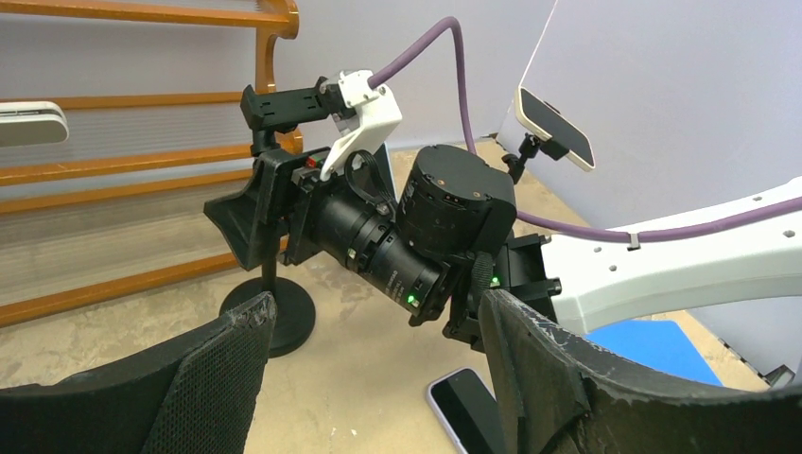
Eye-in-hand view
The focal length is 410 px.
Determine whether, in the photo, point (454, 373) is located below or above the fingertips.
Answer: Below
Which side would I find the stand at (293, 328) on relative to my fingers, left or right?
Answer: Left
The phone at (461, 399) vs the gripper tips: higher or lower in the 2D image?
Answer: Lower
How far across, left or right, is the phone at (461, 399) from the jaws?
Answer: 7.1cm to the right
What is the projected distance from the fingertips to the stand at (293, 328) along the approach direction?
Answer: 15.7cm
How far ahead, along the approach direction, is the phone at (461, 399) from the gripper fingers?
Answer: 9.3cm
